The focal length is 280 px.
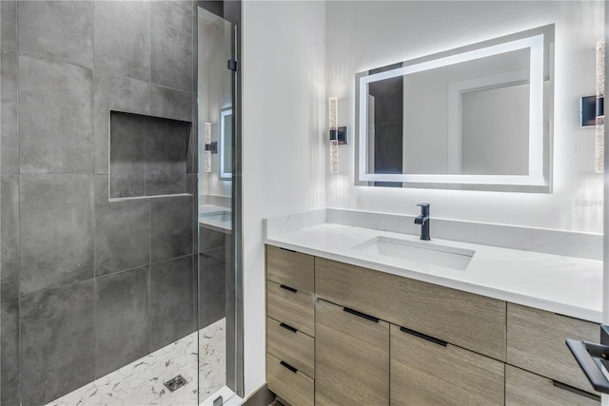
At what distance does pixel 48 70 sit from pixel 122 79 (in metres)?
0.37

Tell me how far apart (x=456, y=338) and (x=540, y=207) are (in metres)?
0.83

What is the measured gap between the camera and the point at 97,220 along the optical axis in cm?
175

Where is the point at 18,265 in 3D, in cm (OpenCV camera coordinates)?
(-148, 33, 145)

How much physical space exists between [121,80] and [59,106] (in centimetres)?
39

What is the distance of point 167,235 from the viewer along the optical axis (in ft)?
6.95

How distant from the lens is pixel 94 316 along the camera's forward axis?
1.74 metres

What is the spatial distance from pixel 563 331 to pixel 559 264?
0.47 m

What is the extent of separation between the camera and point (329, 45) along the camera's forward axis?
78.9 inches

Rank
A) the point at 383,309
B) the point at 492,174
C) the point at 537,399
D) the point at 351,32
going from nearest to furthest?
the point at 537,399 → the point at 383,309 → the point at 492,174 → the point at 351,32

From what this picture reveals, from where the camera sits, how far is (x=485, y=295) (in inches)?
35.0

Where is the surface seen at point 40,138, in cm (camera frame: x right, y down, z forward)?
(-142, -35, 151)

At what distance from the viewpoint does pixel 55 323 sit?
5.20ft

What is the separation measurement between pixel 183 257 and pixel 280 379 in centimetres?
120

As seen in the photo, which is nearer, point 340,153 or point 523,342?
point 523,342

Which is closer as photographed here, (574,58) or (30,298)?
(574,58)

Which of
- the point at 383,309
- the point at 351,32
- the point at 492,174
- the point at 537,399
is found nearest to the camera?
the point at 537,399

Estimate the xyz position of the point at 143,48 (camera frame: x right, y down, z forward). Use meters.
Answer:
(-1.09, -1.05, 1.89)

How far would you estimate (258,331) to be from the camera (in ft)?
5.11

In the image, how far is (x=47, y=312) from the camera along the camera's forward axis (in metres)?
1.55

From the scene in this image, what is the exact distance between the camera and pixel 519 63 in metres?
1.34

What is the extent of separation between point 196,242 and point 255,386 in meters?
0.88

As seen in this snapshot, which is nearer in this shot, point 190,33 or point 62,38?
point 62,38
